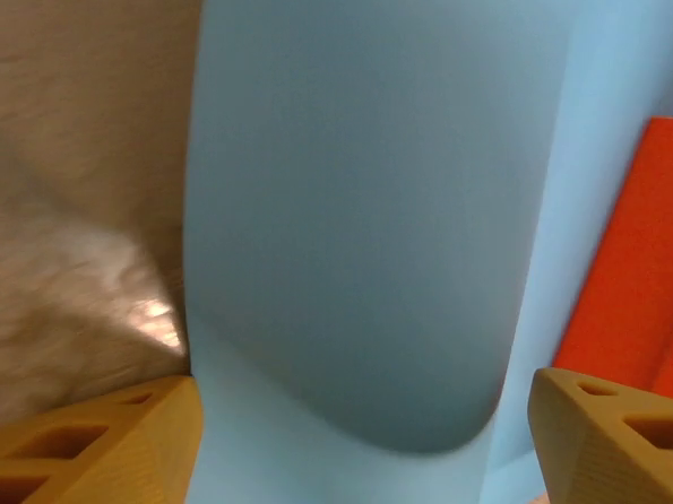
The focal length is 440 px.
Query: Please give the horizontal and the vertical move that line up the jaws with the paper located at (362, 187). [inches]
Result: It needs 0.0 inches to the right and 1.5 inches up.
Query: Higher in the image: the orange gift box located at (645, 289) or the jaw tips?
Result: In the image, the orange gift box located at (645, 289) appears higher than the jaw tips.
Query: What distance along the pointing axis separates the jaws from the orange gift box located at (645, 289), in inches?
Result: Roughly 3.0 inches.
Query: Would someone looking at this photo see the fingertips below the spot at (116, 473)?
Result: No.
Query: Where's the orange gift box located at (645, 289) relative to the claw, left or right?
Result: Right!
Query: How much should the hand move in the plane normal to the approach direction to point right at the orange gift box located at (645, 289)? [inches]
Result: The sideways and vertical offset from the gripper's axis to the orange gift box located at (645, 289) is 4.4 inches to the right and 1.0 inches down.
